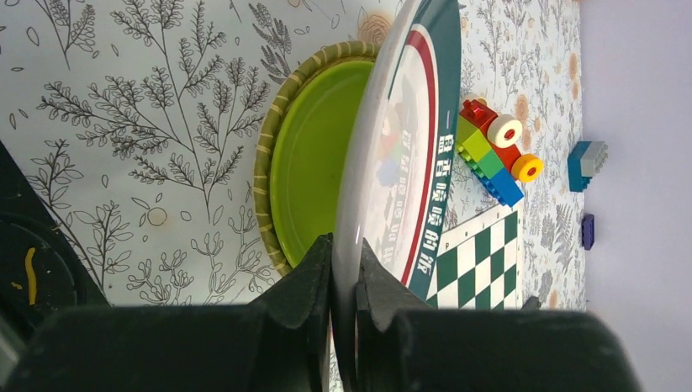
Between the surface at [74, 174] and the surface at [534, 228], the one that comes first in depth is the surface at [74, 174].
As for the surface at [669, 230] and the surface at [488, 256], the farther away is the surface at [669, 230].
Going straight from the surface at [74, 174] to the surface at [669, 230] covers 815 mm.
